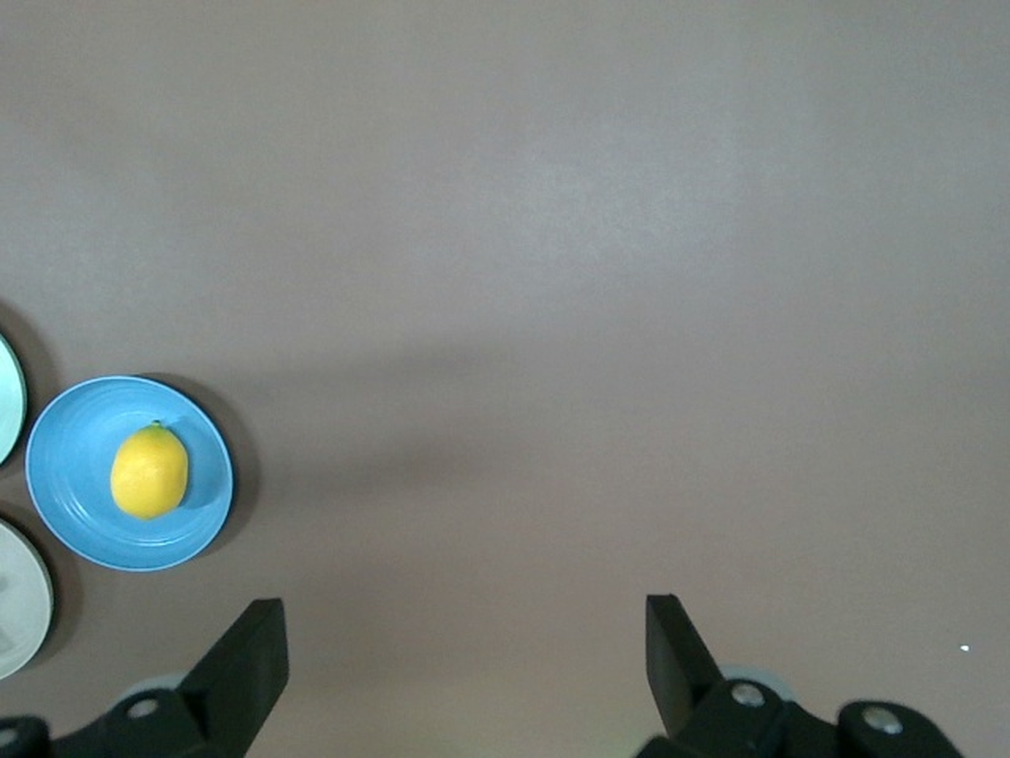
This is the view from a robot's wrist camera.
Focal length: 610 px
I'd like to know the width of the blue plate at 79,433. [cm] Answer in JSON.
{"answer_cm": 19.5}
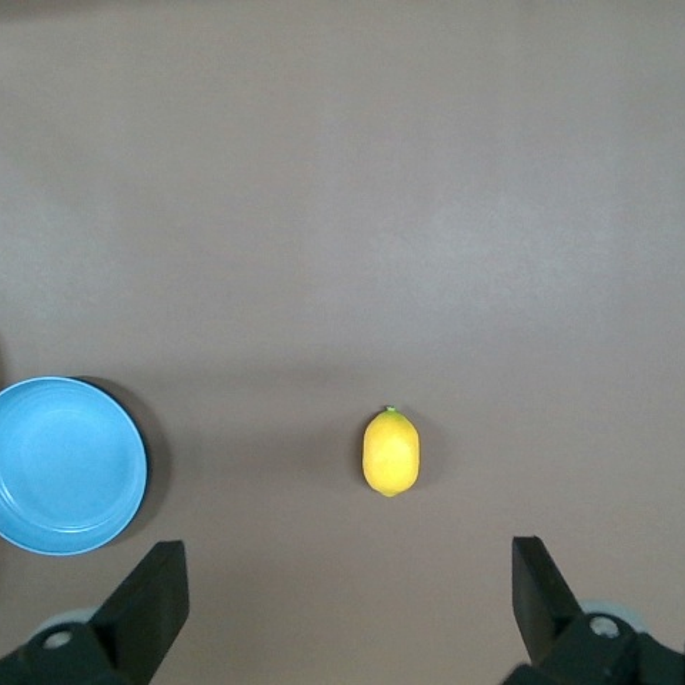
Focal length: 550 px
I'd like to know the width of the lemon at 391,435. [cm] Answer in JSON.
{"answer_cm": 5.7}
